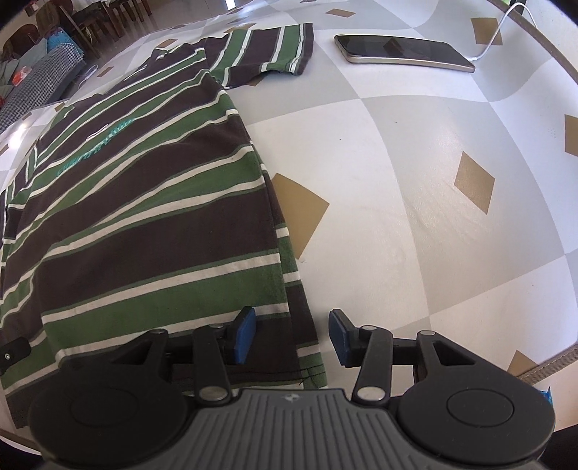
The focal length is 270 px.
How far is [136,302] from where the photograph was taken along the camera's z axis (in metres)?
0.161

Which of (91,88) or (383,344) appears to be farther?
(91,88)

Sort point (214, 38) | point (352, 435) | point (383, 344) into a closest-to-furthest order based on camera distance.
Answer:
point (352, 435) → point (383, 344) → point (214, 38)

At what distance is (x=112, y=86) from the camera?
0.373 m

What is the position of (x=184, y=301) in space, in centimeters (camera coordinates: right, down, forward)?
(-6.7, 3.1, 15.8)

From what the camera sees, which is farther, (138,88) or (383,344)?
(138,88)

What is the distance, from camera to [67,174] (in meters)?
0.240

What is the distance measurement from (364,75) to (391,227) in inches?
6.69

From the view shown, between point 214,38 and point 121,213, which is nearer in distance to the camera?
point 121,213

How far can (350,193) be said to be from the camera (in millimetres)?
183

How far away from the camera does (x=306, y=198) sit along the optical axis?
0.599ft

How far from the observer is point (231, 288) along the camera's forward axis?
15.8 centimetres

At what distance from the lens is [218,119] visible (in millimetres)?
211

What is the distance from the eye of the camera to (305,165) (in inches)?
7.48

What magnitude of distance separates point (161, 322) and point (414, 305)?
0.160 meters

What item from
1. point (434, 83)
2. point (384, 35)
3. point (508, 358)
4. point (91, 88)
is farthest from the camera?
point (91, 88)

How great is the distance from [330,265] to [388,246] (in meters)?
0.041

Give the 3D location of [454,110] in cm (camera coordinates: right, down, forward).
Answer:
(16.8, -14.5, 21.1)

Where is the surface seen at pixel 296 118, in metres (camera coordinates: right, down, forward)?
(0.004, -0.113, 0.209)

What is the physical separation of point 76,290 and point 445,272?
0.906 feet

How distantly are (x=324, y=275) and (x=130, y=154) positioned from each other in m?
0.218

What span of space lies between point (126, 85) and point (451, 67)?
45.0 cm

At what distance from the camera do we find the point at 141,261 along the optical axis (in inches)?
6.68
